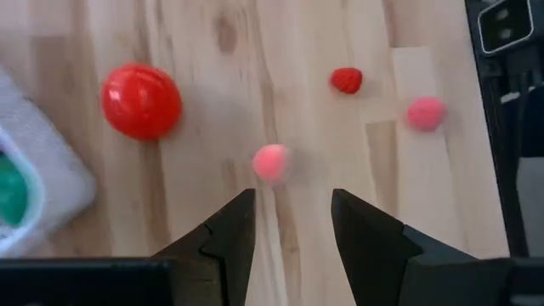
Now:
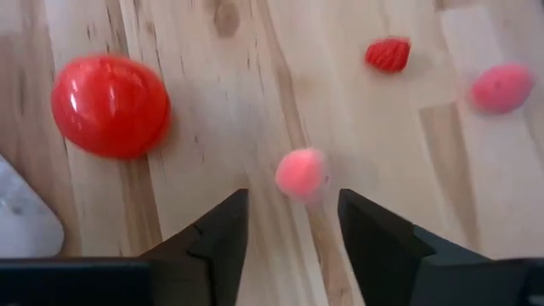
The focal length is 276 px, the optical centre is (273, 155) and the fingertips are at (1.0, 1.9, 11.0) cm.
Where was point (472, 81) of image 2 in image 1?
[407, 106]
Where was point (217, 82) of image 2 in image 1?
[216, 88]
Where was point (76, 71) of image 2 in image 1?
[119, 75]
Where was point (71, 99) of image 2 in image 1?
[116, 95]
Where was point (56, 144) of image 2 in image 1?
[91, 121]
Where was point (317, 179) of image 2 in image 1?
[283, 168]
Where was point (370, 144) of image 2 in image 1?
[326, 145]
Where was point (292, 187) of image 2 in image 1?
[264, 173]
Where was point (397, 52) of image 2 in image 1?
[352, 79]
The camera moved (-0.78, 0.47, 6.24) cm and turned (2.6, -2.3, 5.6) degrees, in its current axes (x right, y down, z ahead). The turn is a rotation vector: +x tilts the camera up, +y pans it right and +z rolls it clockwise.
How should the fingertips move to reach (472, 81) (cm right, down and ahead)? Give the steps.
Match in image 1: (407, 106)
Lens distortion: small
Without the rotation = (407, 106) rotated by (-2.6, 2.3, -5.6) degrees = (415, 104)
Parallax in x = 415 - 472 = -57 px
Pixels from centre = 415 - 273 = 142 px
Depth = (focal length × move right - pixels from centre × move ahead) / parallax = (276 × (-0.78) - 142 × 6.24) / (-57) = (-215.28 - 886.08) / (-57) = -1101.36 / (-57) = 19.3 cm
Right of the camera ≈ 14.1 cm
Down from the camera ≈ -5.3 cm
From the fingertips = (right, down, depth) - fingertips = (14.1, -5.3, 19.3) - (1.0, 1.9, 11.0) = (13.1, -7.2, 8.3) cm
If I closed now, would that point be between the fingertips? no
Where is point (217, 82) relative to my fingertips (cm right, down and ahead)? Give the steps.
Match in image 1: (216, 88)
Lens distortion: small
Without the rotation = (216, 88) rotated by (-2.6, 2.3, -5.6) degrees = (222, 107)
Parallax in y = 107 - 82 = 25 px
Pixels from centre = 107 - 155 = -48 px
Depth = (focal length × move down - pixels from centre × move ahead) / parallax = (276 × 0.47 - (-48) × 6.24) / 25 = (129.72 - (-299.52)) / 25 = 429.24 / 25 = 17.2 cm
Right of the camera = (x - centre x) × depth / focal length = (217 - 273) × 17.2 / 276 = -3.5 cm
Down from the camera = (y - centre y) × depth / focal length = (82 - 155) × 17.2 / 276 = -4.5 cm
From the fingertips = (right, down, depth) - fingertips = (-3.5, -4.5, 17.2) - (1.0, 1.9, 11.0) = (-4.5, -6.4, 6.2) cm
If I closed now, would that point be between the fingertips? no
